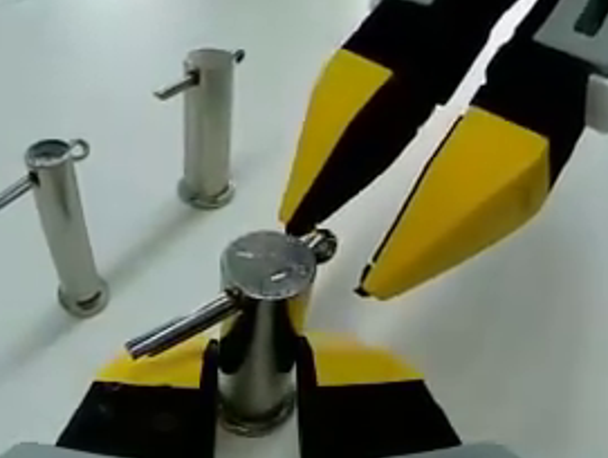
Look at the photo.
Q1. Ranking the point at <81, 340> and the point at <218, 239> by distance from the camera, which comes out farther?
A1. point at <218, 239>

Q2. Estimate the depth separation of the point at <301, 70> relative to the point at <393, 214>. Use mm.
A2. 100

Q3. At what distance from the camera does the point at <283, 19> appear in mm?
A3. 402

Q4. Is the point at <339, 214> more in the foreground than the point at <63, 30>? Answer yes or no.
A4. Yes.

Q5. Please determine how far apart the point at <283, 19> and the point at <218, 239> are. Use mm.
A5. 287

